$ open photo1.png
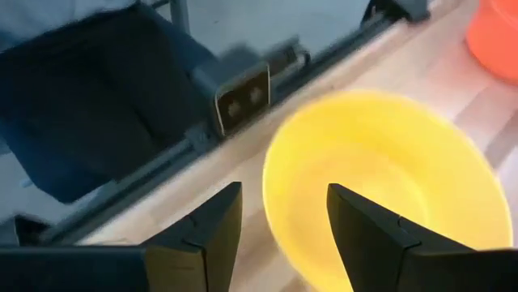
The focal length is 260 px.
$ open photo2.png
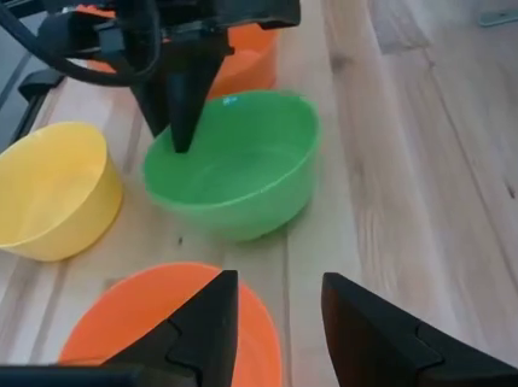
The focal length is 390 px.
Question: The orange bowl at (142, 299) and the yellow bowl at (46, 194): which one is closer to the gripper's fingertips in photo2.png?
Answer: orange bowl

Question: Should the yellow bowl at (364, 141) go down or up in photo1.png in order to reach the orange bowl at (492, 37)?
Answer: up

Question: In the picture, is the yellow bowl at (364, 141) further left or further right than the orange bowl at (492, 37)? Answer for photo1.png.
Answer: left

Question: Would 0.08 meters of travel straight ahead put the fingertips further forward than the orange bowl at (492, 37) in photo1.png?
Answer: Nope

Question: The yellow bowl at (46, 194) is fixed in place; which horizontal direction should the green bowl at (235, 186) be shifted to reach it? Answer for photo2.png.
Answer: left

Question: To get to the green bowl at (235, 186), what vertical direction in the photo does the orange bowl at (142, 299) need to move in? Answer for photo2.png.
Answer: up

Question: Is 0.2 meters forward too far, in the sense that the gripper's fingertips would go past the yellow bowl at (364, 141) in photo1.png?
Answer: Yep

